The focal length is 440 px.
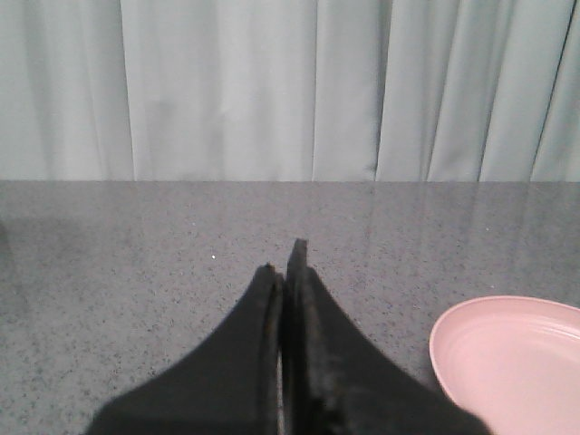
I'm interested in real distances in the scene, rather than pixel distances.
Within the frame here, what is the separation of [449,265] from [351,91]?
1.127ft

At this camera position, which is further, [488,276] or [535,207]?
[535,207]

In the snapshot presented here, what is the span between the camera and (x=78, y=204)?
2.259 feet

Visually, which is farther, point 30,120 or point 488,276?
point 30,120

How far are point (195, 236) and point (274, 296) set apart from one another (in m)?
0.508

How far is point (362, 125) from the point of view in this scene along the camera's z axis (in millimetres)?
767

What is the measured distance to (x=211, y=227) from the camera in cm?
61.8

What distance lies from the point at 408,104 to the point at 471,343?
460 mm

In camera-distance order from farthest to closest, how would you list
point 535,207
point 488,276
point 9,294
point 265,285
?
point 535,207
point 488,276
point 9,294
point 265,285

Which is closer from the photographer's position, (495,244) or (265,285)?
(265,285)

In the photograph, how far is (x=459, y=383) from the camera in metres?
0.353

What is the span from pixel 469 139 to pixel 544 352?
48.5 centimetres

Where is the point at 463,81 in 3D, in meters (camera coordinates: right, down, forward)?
(0.288, -0.194, 0.746)

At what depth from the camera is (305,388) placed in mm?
71

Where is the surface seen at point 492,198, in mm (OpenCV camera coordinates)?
(334, 1, 741)

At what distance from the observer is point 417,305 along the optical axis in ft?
1.499

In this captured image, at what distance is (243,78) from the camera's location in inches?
29.00

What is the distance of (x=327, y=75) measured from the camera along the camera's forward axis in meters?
0.726

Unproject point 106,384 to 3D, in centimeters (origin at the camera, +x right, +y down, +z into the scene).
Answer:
(-14.6, 14.8, 35.4)

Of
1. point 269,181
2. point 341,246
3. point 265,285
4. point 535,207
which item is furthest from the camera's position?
point 269,181

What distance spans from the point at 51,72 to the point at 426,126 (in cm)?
62.6

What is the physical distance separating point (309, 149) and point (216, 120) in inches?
6.61

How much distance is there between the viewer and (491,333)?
0.406 m
